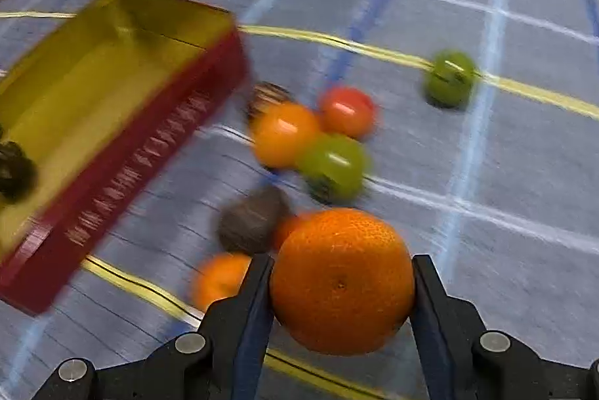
> Which sits closer to the camera, the green tomato seen at (333, 168) or the orange fruit seen at (340, 280), in this frame?
[a] the orange fruit
[b] the green tomato
a
> Does a 2 in opening suffice to grasp the orange fruit seen at (340, 280) across its width?
[a] Yes
[b] No
a
> How far is the green tomato seen at (333, 168) to the orange fruit seen at (340, 280)?
[a] 4 in
[b] 8 in
a
